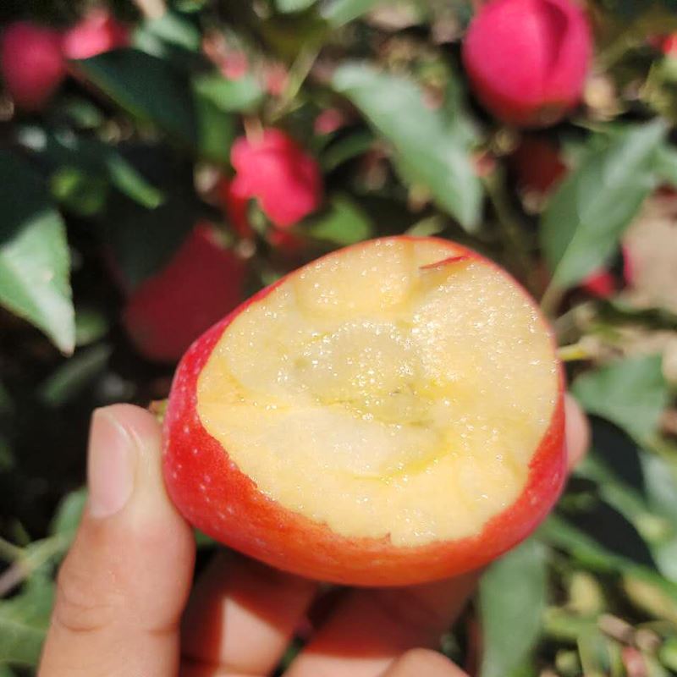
I'm wondering how far the green leaf at column 416, row 139 is from the red fruit in background at column 185, row 296. Give it in centimeters.
9 cm
Compute the depth of the red fruit in background at column 185, row 296 in camera coordinates. Give it in centimeters.
42 cm
Give me the range from the camera to the green leaf at column 416, row 139. Give it in centimeters.
40 cm
